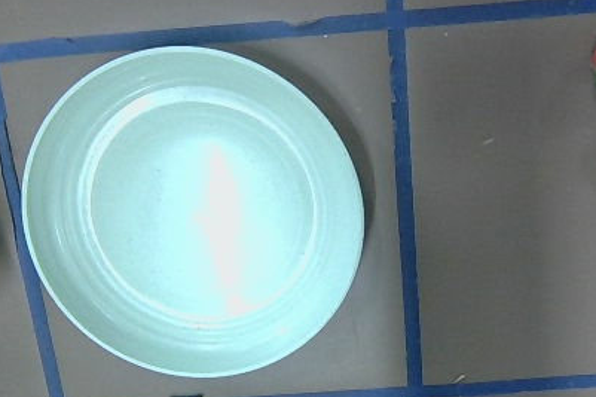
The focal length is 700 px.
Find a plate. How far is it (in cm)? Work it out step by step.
Pixel: (192, 195)
Endpoints: (23, 212), (361, 212)
Size in pixels = 361 - 23 = 338 px
Real size ~ 19.7 cm
Depth = focal length * real size / size in pixels = 700 * 19.7 / 338 = 40.8 cm
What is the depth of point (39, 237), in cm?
40.8
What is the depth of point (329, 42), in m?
0.397
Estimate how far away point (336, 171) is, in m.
0.401
